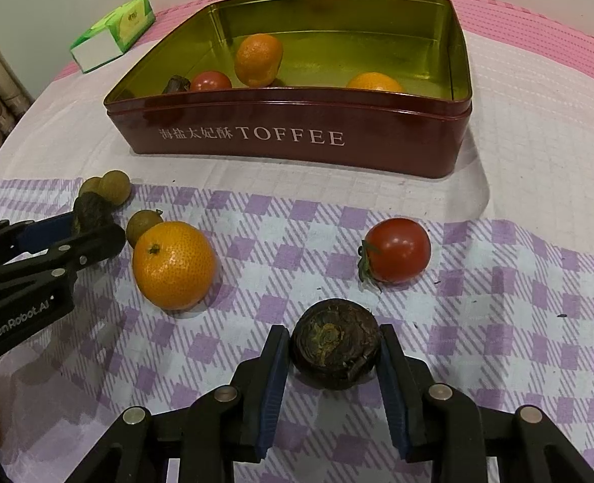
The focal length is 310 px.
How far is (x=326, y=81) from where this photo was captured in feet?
0.69

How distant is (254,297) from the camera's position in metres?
0.14

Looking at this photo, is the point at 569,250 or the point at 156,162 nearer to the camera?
the point at 569,250

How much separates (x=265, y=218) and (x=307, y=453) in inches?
4.51

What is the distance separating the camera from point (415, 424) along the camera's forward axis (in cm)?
6.4

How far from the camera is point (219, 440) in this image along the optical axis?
61 mm

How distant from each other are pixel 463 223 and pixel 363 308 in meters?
0.07

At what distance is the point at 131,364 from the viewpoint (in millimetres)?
138

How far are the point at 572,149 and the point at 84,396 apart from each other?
13.95 inches

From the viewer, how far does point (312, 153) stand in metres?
0.17

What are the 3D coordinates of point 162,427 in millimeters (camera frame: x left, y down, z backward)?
(38, 50, -68)

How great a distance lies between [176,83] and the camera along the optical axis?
19.5 centimetres

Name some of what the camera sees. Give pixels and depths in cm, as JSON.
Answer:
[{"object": "toffee tin", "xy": [282, 142], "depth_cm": 16.6}, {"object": "tablecloth", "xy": [535, 306], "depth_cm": 10.7}]

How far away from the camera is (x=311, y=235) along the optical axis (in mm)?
152

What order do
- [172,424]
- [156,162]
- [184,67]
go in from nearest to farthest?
[172,424] < [156,162] < [184,67]

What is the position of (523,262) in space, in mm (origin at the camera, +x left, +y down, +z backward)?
(-101, 9, -113)

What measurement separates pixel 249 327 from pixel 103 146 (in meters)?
0.22

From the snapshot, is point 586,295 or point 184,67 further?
point 184,67
